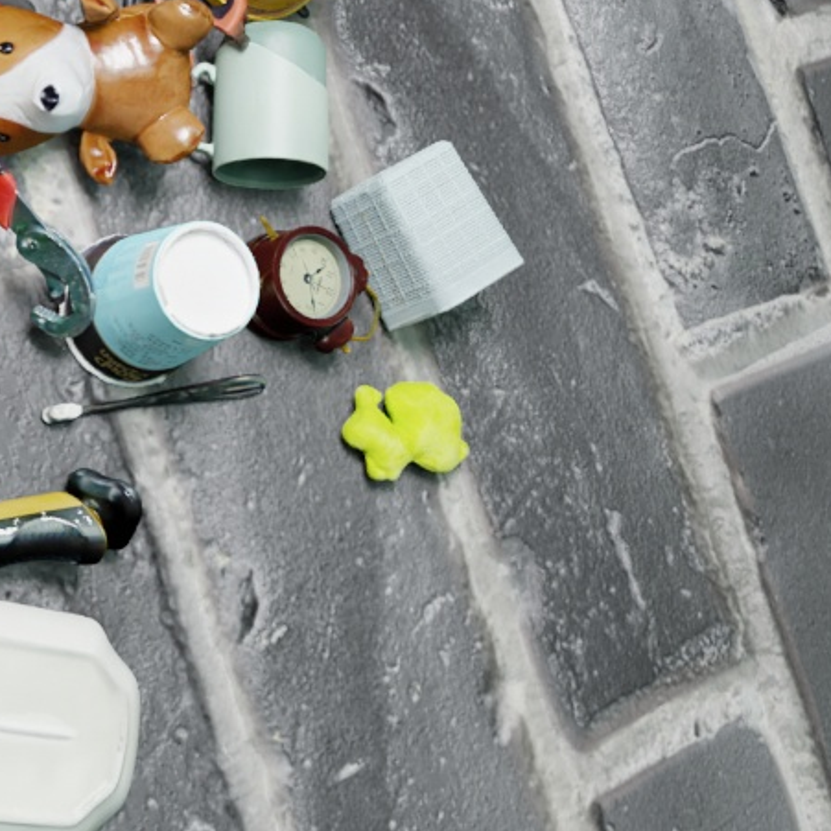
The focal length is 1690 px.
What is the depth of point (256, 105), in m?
1.192
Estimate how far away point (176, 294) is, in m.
1.084
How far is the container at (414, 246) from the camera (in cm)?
127.5
